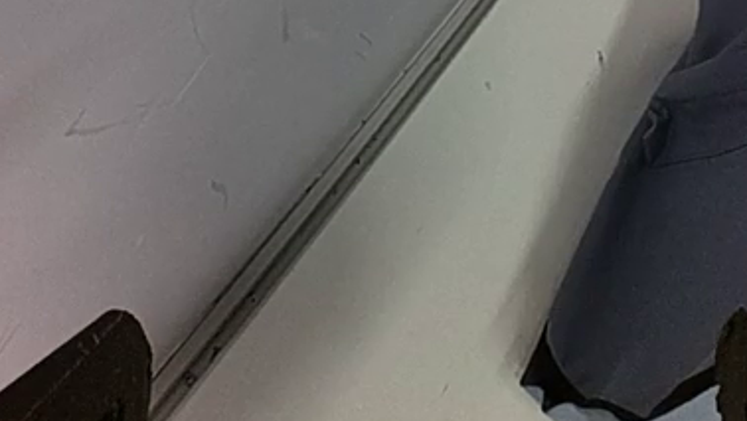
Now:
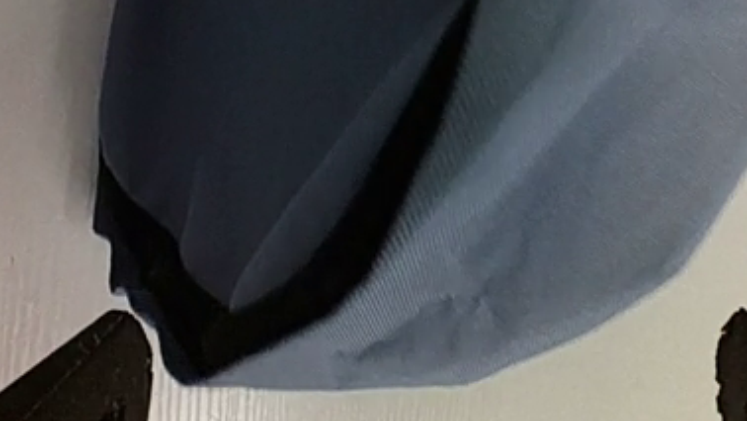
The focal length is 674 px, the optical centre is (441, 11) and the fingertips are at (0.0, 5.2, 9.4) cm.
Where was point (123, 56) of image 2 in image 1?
[578, 277]
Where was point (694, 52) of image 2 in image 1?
out of view
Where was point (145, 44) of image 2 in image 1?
[596, 273]
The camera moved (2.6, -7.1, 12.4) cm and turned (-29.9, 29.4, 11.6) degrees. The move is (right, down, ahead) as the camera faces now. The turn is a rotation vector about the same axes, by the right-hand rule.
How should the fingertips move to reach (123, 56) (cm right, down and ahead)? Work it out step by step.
In image 1: (578, 277)
Lens distortion: too large to triangulate
Depth: about 28.2 cm
Right of the camera: about -14.4 cm
Down from the camera: about 2.0 cm
Offset = (right, down, depth) - fingertips = (-14.4, 2.0, 28.2) - (0.0, 5.2, 9.4) = (-14.4, -3.2, 18.8) cm
Would the fingertips close on that exact spot? no
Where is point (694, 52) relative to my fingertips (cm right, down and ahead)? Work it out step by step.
In image 1: out of view, so can't triangulate
Depth: about 12.9 cm
Right of the camera: about 5.1 cm
Down from the camera: about 0.8 cm
Offset = (right, down, depth) - fingertips = (5.1, 0.8, 12.9) - (0.0, 5.2, 9.4) = (5.1, -4.4, 3.5) cm
Would the fingertips close on that exact spot? no
